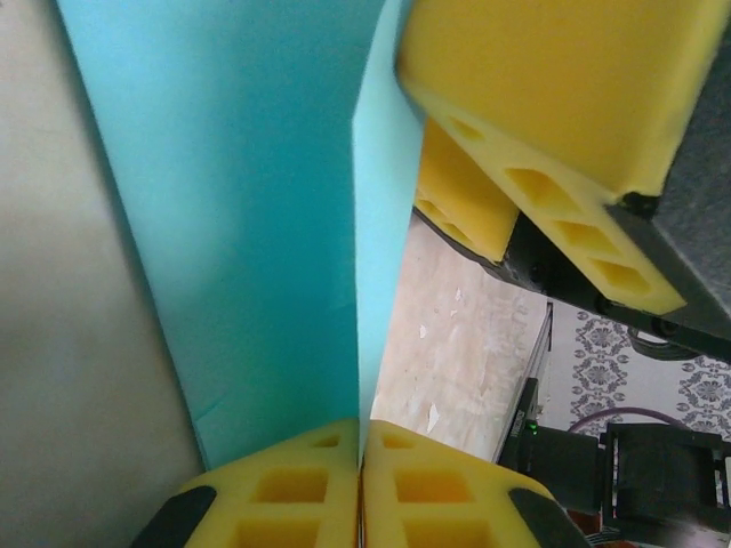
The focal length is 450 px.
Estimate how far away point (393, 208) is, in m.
0.07
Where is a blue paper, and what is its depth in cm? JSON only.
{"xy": [224, 99], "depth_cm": 5.8}
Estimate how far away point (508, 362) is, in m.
0.35
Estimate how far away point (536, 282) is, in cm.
12.7
